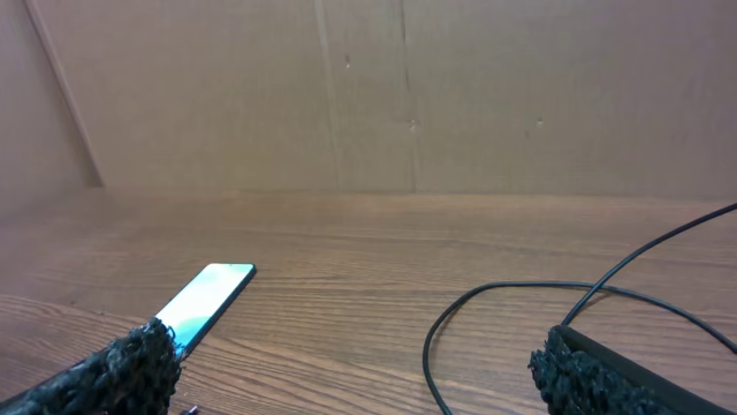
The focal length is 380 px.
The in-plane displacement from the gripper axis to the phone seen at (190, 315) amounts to 0.19 m to the left and 0.21 m down.
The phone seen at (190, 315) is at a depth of 0.41 m.
